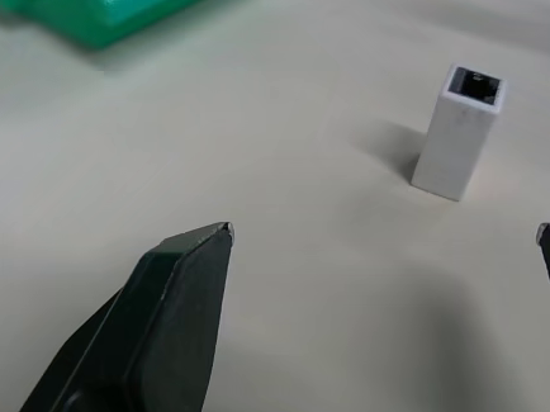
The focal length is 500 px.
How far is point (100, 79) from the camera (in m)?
0.168
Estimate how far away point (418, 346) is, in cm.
11.3
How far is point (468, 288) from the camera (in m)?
0.126
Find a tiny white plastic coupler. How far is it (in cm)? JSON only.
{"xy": [460, 133], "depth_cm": 13.9}
